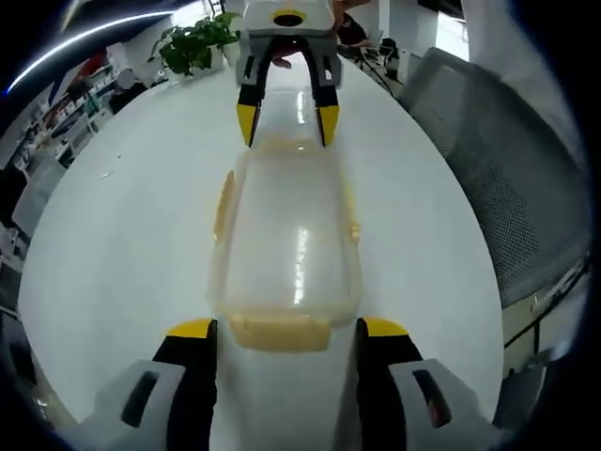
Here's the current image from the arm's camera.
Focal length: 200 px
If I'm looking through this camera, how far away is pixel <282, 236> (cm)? Around 16.0 centimeters
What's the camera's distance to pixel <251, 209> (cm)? Around 17.7 centimeters
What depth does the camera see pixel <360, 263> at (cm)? Around 14.5 centimeters
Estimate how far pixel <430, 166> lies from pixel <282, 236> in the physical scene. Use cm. Around 20.8 centimeters
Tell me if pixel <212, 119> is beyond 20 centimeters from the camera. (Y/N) Y
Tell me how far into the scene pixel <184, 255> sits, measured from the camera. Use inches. Around 6.1 inches
